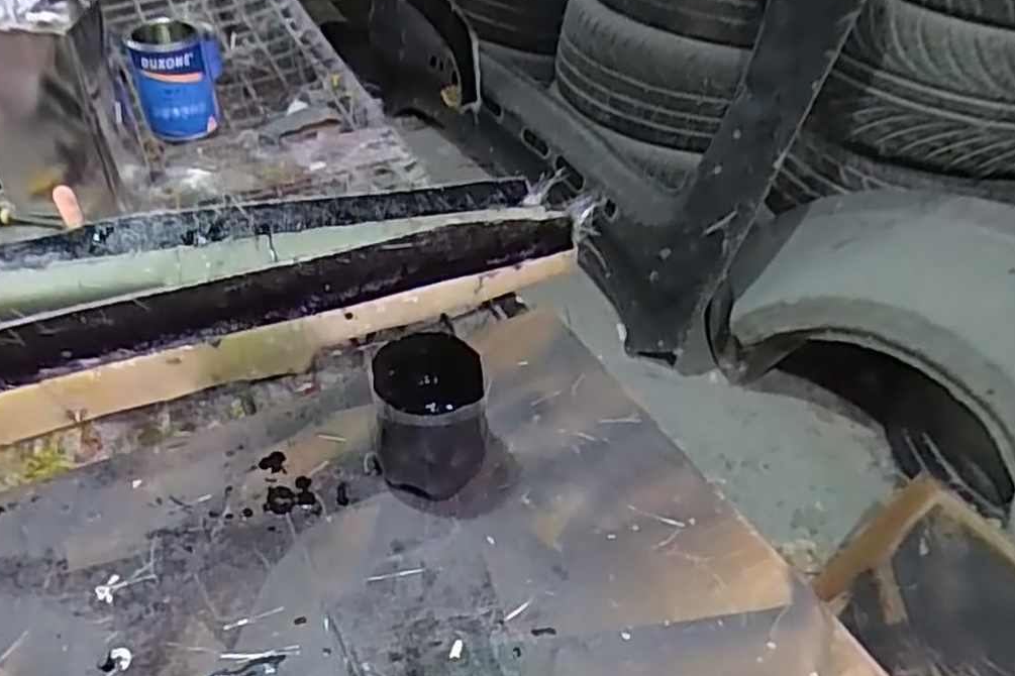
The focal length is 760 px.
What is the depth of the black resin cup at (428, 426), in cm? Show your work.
Opposite edges: (428, 330), (428, 499)
True size ≈ 15.1 cm
Size in pixels = 499 - 330 = 169 px
Depth = focal length · true size / size in pixels = 760 · 15.1 / 169 = 67.9 cm
